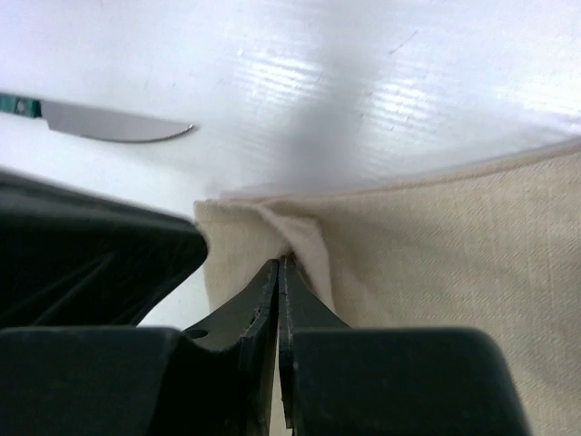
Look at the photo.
Question: To push the mottled green handle out of the shot without it ever being centred, should the camera turn right or left?
1. left 2. right
Answer: 2. right

Question: Facing the lens head-on, would the cloth seen at column 475, row 247 be off to your left or right?
1. right 2. left
Answer: 2. left

